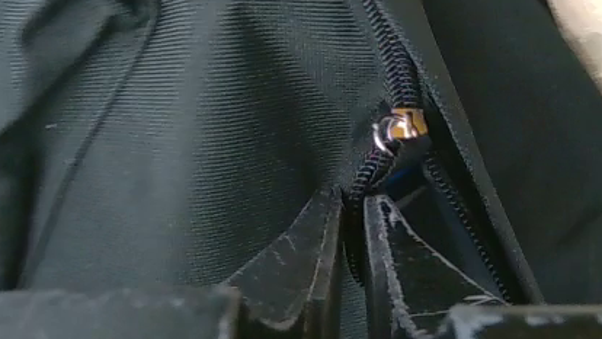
The approach depth from the fingertips to the bag at column 101, row 63 is about 3.9 cm.
The lateral correction needed for the bag at column 101, row 63 is to the left.
